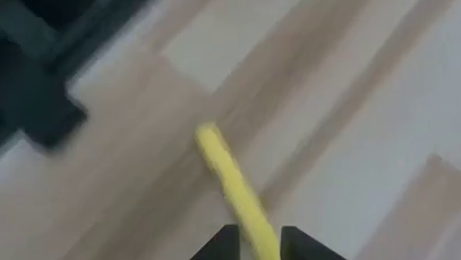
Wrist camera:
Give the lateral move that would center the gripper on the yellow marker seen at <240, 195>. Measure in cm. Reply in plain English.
0.5 cm left to line up with the yellow marker seen at <240, 195>.
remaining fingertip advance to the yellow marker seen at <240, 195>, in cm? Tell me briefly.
Around 3.5 cm to go.
